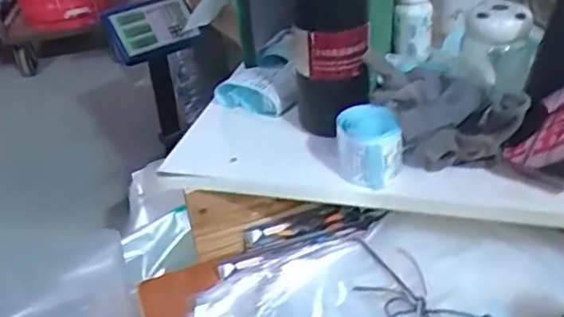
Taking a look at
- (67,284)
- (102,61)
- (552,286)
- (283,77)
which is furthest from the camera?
(102,61)

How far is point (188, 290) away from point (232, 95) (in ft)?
0.787

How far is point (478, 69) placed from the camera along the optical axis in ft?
2.174

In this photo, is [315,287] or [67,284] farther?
[67,284]

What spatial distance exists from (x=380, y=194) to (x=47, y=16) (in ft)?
5.808

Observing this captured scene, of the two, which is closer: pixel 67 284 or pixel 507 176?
pixel 507 176

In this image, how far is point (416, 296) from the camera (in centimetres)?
53.8

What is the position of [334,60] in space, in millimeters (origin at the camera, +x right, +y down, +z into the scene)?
(54, -100, 598)

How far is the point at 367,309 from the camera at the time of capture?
0.535m

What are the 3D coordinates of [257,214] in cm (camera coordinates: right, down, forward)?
(-2.8, 6.4, 66.6)

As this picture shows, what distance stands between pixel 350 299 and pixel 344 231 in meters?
0.139

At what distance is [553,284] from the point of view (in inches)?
21.79

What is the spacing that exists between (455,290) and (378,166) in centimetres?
13.5

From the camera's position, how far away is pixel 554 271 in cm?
55.9

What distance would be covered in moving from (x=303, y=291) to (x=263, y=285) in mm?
45

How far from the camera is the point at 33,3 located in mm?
1913

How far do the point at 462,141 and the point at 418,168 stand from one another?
0.173ft

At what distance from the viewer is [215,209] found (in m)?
0.641

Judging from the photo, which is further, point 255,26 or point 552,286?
point 255,26

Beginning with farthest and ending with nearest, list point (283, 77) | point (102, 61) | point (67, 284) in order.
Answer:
1. point (102, 61)
2. point (67, 284)
3. point (283, 77)

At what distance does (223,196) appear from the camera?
0.633 metres

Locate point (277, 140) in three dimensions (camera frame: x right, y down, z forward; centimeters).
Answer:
(-0.5, -2.2, 70.1)

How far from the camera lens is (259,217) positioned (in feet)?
2.195
